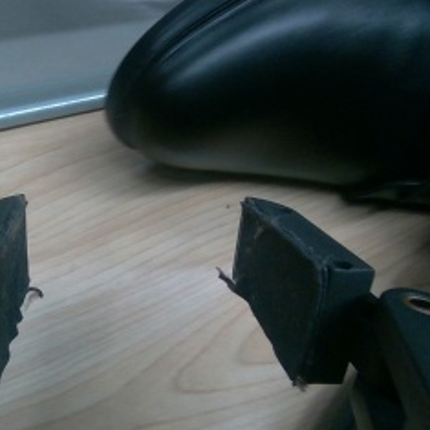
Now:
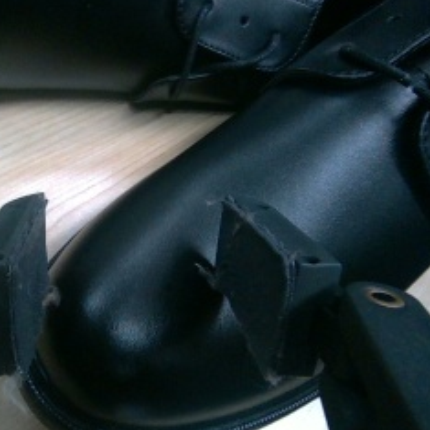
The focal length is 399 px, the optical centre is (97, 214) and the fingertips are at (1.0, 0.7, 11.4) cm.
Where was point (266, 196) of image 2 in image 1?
out of view
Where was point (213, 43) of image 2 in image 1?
out of view
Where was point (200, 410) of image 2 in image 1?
out of view
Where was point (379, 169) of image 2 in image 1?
out of view
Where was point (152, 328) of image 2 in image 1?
out of view
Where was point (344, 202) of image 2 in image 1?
out of view
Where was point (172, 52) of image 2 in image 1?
[414, 159]
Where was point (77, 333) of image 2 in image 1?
out of view
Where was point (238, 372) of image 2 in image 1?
out of view
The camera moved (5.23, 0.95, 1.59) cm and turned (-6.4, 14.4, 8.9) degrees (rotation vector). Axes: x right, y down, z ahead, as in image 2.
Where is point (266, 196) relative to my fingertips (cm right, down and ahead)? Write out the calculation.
Match in image 1: out of view, so can't triangulate
Estimated depth ≈ 11.2 cm
Right of the camera = (x − centre x) × depth ÷ focal length = (266 − 97) × 11.2 ÷ 399 = 4.7 cm
Down from the camera = (y − centre y) × depth ÷ focal length = (196 − 214) × 11.2 ÷ 399 = -0.5 cm
Offset = (right, down, depth) − fingertips = (4.7, -0.5, 11.2) − (1.0, 0.7, 11.4) = (3.7, -1.2, -0.2) cm
Would the fingertips close on that exact spot? maybe
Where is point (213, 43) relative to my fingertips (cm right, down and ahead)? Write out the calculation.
Match in image 1: out of view, so can't triangulate
Estimated depth ≈ 17.7 cm
Right of the camera = (x − centre x) × depth ÷ focal length = (213 − 97) × 17.7 ÷ 399 = 5.1 cm
Down from the camera = (y − centre y) × depth ÷ focal length = (43 − 214) × 17.7 ÷ 399 = -7.6 cm
Offset = (right, down, depth) − fingertips = (5.1, -7.6, 17.7) − (1.0, 0.7, 11.4) = (4.1, -8.3, 6.3) cm
Would the fingertips close on that exact spot? no
